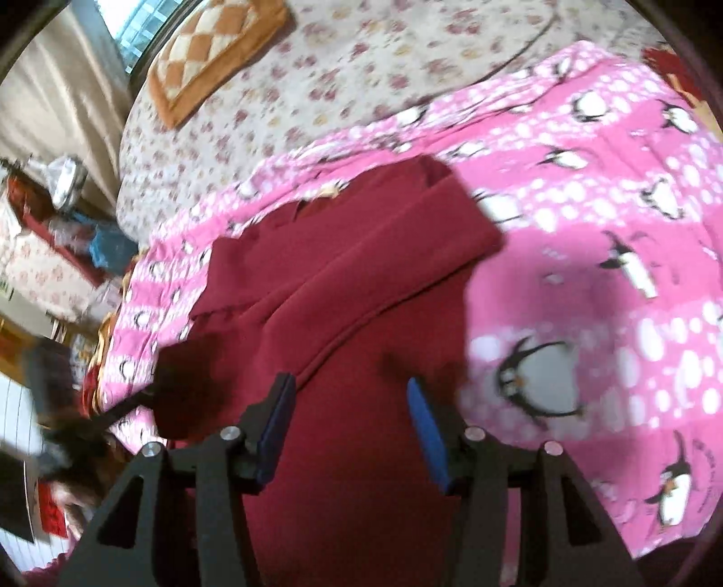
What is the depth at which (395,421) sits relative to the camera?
0.15 m

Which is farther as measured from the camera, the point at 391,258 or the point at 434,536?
the point at 391,258

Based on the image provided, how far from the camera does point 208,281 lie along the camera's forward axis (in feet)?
1.16

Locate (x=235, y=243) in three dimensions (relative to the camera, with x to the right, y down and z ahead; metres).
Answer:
(-0.161, -0.094, 0.364)

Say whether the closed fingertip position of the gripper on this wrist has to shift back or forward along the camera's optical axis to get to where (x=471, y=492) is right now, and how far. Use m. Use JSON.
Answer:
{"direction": "back", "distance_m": 0.075}

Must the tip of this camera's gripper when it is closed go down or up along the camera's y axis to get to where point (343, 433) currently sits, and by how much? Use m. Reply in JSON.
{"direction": "down", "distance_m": 0.039}

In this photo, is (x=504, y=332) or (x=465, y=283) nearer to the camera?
(x=504, y=332)

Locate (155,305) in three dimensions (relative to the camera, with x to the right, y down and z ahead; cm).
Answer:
(-48.7, -1.0, 57.6)

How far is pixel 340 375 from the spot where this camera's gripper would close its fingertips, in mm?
51

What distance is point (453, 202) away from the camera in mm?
182

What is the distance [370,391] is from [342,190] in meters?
0.28

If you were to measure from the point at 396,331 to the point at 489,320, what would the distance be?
61 mm

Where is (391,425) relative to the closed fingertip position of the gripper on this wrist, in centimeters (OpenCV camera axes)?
(2.4, 3.1, 2.0)

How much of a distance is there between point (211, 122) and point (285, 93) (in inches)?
7.22

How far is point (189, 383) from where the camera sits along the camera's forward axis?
0.21 m

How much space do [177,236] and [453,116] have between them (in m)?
0.68

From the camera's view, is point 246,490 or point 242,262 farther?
point 242,262

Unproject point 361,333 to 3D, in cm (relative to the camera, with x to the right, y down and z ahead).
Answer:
(0.9, 1.7, 18.7)

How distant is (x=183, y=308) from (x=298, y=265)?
331 mm

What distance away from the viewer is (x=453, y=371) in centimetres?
15.0

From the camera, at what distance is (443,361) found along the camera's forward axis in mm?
157

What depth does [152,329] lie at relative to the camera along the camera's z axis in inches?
21.72

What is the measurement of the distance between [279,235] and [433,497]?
31.0 cm

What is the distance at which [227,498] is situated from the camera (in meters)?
0.05

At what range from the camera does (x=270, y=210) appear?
46.0 centimetres

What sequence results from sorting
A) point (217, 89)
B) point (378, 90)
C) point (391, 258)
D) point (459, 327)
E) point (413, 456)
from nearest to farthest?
point (413, 456) < point (459, 327) < point (391, 258) < point (378, 90) < point (217, 89)

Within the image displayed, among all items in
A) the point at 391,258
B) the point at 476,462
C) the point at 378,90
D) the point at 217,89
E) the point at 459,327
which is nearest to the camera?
the point at 476,462
